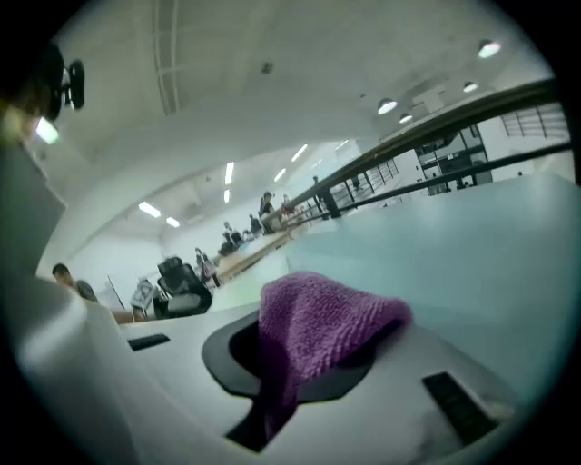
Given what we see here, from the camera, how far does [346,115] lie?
3.326 meters

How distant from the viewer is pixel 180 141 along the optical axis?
1.647 m

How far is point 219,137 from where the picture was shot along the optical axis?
1988 millimetres

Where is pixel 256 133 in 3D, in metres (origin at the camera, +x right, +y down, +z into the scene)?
(-0.655, -1.890, 2.341)

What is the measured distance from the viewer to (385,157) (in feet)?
1.749

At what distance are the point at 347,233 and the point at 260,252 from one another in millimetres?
931

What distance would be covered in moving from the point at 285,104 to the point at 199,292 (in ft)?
12.949

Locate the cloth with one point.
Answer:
[322,328]

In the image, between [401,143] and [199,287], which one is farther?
[199,287]

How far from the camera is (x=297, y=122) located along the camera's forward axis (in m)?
2.776

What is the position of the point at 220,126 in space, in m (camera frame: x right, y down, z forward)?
(-1.248, -1.851, 1.958)

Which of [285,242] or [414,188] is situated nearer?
[414,188]

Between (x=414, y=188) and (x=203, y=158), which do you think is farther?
(x=203, y=158)

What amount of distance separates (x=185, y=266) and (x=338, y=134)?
490.2 cm

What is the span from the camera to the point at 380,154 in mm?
535

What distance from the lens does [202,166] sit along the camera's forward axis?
1886mm

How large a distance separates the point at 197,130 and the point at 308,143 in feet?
8.159

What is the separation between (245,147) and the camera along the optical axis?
2.265 meters
